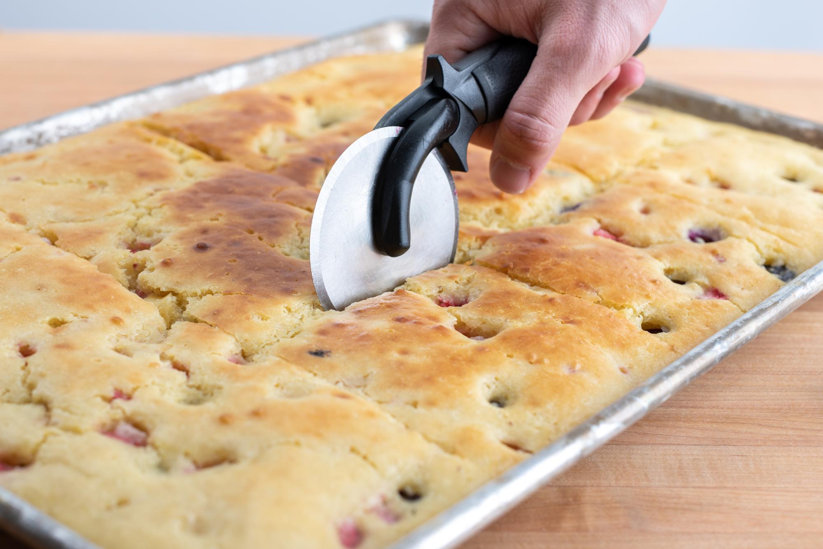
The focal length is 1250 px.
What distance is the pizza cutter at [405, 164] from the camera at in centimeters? 58.9 centimeters.
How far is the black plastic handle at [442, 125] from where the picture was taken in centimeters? 60.4 centimeters.
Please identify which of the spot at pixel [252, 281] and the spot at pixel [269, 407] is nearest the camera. The spot at pixel [269, 407].
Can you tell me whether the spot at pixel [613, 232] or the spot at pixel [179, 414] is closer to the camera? The spot at pixel [179, 414].
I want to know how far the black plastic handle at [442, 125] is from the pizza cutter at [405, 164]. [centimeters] 3.1 centimeters.
